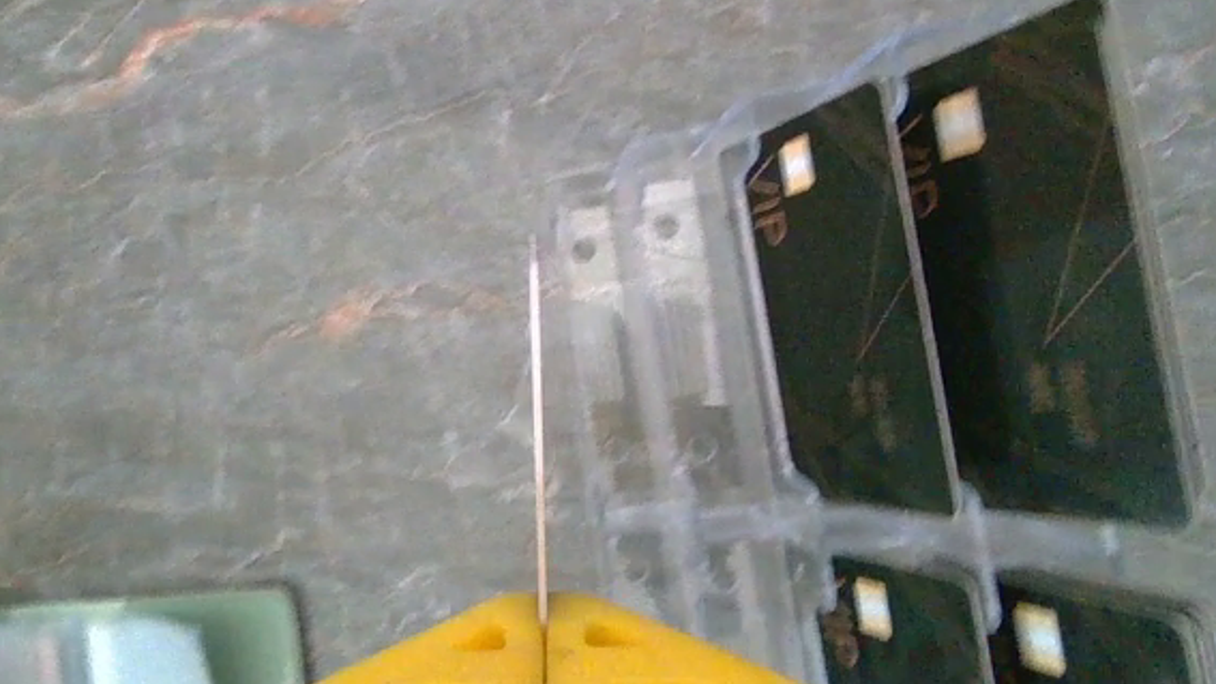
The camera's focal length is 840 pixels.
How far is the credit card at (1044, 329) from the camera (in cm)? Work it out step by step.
Actual size ≈ 8.8 cm
Opposite edges: (994, 37), (1076, 513)
Size in pixels = √((1076 - 994)² + (513 - 37)²) = 483 px
Distance = focal length · actual size / size in pixels = 840 · 8.8 / 483 = 15.3 cm
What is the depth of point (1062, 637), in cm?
15.1
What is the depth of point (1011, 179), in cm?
15.2
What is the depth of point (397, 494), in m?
0.265
